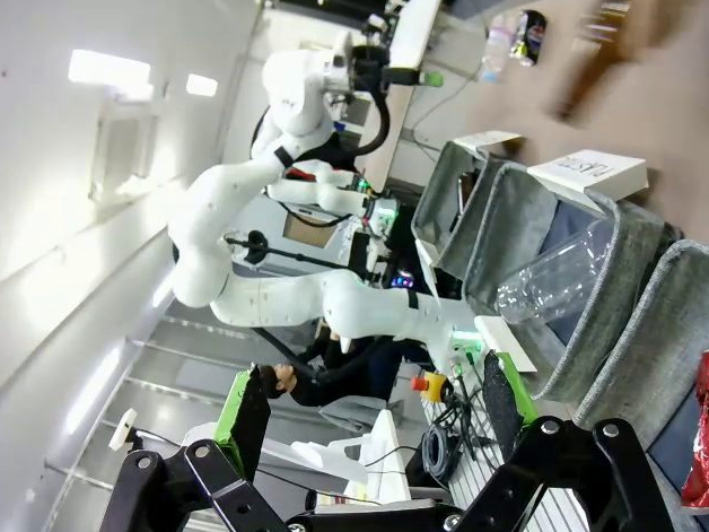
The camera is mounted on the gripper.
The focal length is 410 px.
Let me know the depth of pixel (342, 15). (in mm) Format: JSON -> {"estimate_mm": 5240}
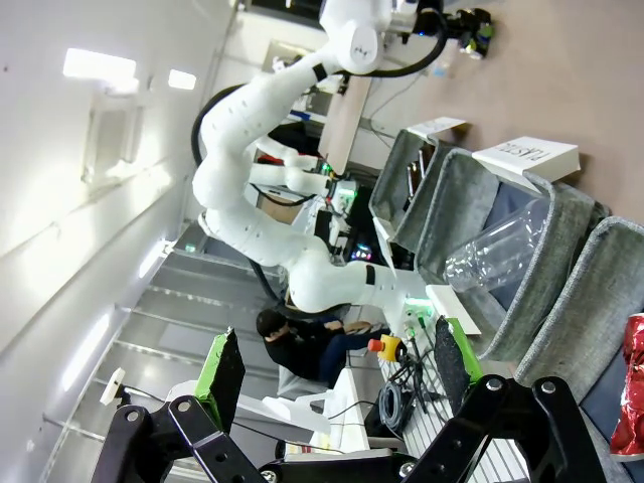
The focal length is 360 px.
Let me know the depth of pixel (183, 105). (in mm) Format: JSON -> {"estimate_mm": 4309}
